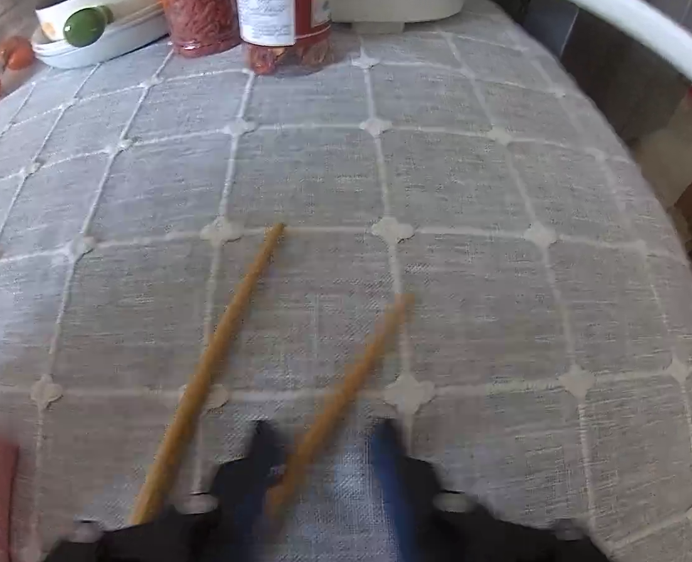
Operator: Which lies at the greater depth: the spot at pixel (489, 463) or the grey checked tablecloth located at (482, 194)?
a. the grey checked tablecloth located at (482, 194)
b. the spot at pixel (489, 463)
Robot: a
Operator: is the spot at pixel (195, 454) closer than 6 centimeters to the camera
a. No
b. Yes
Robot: a
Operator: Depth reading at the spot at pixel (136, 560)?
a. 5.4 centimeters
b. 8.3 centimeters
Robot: a
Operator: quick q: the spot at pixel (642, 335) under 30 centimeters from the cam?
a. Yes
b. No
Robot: a
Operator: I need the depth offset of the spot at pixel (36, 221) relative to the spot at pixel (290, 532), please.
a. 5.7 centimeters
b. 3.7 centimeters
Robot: a
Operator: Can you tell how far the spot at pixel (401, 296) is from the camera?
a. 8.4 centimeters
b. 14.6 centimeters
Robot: b
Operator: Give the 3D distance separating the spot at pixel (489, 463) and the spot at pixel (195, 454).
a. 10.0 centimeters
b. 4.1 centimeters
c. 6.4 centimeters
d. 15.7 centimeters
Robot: a
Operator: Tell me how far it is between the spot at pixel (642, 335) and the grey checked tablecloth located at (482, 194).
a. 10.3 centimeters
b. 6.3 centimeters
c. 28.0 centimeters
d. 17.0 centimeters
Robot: a
